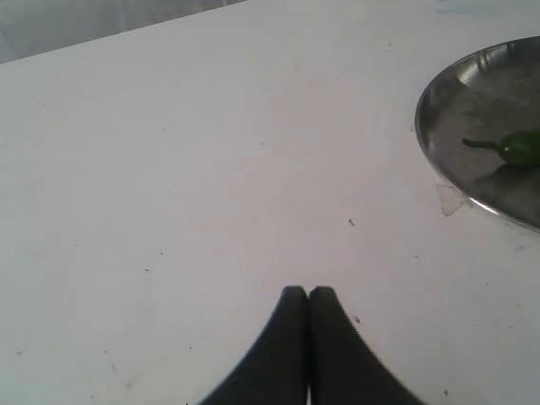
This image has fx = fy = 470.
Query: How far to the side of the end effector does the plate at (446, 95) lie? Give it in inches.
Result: right 4.6 in
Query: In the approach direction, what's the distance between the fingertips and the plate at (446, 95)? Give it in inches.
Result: 11.6 in
